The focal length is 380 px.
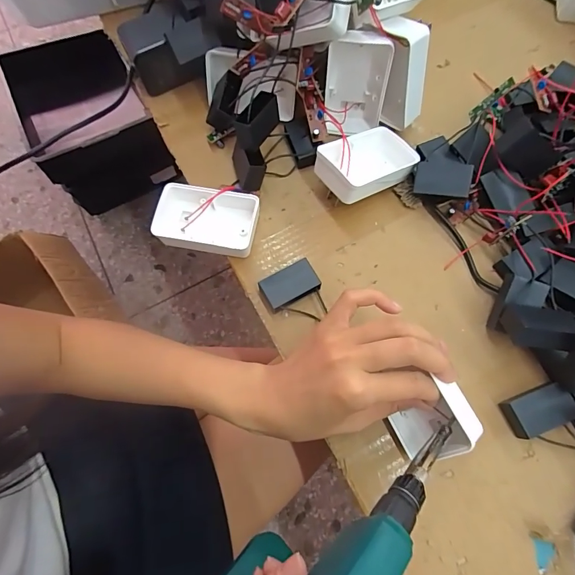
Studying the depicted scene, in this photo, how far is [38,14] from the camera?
43.0 centimetres

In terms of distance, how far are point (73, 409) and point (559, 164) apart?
1.541 feet

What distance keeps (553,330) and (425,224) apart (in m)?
0.139

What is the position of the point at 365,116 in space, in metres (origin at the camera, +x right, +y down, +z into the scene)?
(0.082, -0.179, 0.397)

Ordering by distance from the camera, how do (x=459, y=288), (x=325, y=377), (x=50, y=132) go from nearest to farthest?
(x=325, y=377), (x=459, y=288), (x=50, y=132)

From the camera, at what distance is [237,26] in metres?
0.344

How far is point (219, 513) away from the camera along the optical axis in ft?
1.357

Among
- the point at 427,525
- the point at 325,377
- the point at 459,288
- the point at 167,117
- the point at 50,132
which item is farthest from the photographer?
the point at 50,132

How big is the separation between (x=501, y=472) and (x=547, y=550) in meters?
0.055

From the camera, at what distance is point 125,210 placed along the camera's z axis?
3.999 ft

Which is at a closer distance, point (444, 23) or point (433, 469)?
point (433, 469)

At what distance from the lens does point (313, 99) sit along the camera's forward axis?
0.357 meters

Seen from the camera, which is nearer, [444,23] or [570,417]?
[570,417]

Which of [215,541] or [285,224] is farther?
[215,541]

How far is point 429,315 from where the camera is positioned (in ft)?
1.092

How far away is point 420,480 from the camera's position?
234 mm

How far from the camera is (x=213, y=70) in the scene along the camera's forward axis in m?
0.372

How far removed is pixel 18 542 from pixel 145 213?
3.516 feet

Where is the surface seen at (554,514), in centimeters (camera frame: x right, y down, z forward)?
(19.8, 16.8, 28.1)

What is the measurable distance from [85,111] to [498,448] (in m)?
1.312

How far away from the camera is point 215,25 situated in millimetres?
352

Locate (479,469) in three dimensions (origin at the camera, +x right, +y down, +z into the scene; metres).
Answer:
(0.148, 0.140, 0.292)

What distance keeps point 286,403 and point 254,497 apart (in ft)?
0.708
